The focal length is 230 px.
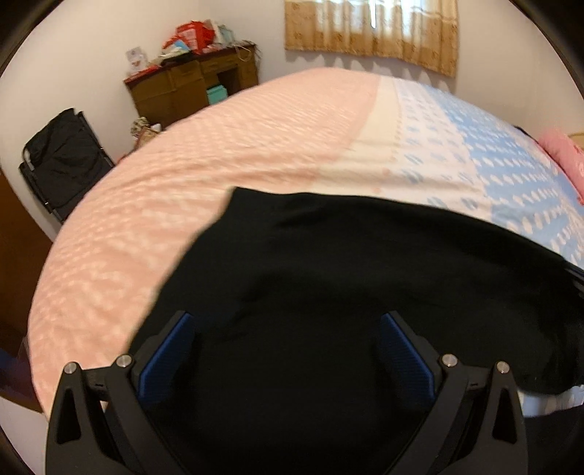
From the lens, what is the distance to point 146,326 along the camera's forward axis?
128 mm

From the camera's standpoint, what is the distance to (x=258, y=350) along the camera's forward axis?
11.7 centimetres

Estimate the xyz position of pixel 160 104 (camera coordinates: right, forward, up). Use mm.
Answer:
(-918, 1213, 1068)

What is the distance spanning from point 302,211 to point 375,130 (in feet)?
0.905

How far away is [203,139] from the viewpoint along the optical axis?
31.9 centimetres

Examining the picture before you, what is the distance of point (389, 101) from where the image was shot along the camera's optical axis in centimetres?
47.3

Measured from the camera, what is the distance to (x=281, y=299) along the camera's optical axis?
136mm

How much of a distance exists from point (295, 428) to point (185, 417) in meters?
0.061

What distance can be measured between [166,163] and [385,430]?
0.372 m

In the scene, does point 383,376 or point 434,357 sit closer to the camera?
point 434,357

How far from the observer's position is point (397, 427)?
0.255ft

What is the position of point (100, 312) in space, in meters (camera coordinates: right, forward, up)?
(-0.160, 0.140, -0.054)

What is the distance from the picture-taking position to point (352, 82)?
25.11 inches

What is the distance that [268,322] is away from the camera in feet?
0.423

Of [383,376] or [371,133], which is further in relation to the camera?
[371,133]

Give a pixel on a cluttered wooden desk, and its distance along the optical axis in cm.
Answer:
[190, 91], 122.0 cm

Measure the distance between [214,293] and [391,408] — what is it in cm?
12.8

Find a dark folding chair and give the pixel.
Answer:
[62,161]

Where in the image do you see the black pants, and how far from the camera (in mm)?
(329, 274), 142 mm
